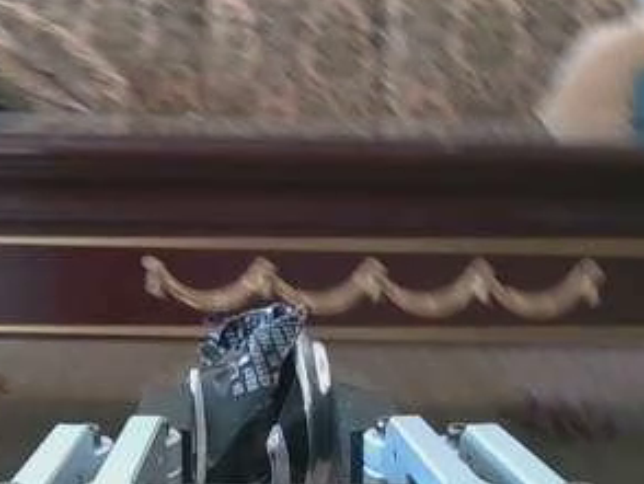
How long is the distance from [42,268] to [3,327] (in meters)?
0.08

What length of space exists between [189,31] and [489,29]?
0.88m

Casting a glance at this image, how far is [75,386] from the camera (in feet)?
5.12

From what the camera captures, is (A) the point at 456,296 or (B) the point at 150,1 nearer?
(A) the point at 456,296

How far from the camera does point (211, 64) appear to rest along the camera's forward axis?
8.225 ft

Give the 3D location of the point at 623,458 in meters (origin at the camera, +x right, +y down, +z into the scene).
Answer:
(0.454, 0.330, 1.382)

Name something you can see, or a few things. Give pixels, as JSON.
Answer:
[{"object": "small dark crumpled scrap", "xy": [248, 340]}]

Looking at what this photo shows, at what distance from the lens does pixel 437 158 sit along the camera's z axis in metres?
0.82

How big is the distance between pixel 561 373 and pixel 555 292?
94.4 centimetres

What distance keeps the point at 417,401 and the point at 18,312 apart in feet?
2.92

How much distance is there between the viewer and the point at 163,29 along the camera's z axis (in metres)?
2.48

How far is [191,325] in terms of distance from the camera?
85.7cm

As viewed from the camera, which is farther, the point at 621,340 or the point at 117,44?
the point at 117,44

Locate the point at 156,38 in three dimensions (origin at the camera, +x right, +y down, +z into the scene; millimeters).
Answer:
(-488, -601, 2468)

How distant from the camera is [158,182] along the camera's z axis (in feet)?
2.67

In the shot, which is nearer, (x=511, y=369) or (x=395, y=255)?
(x=395, y=255)

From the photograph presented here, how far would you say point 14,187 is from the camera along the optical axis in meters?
0.80

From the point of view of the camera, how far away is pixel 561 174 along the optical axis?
0.85m
